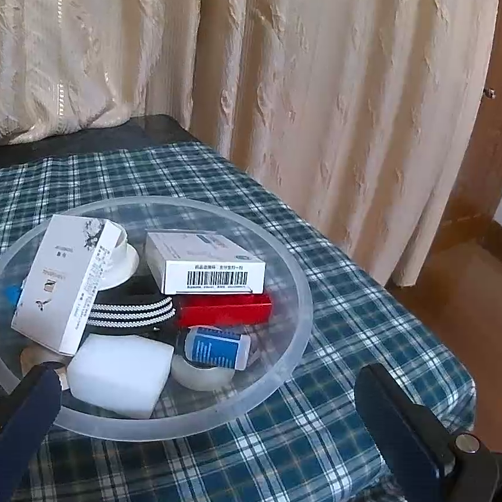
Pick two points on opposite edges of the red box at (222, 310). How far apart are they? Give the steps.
Real size ≈ 6.2 cm
Edges: (178, 312), (272, 309)
Size in pixels = √((272 − 178)² + (312 − 309)²) = 94 px
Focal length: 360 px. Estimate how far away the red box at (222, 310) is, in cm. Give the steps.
Depth = focal length × real size / size in pixels = 360 × 6.2 / 94 = 23.7 cm
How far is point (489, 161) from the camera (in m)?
1.404
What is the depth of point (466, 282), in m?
1.492
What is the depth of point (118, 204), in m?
0.298
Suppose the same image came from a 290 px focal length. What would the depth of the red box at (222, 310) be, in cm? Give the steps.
Depth = focal length × real size / size in pixels = 290 × 6.2 / 94 = 19.1 cm
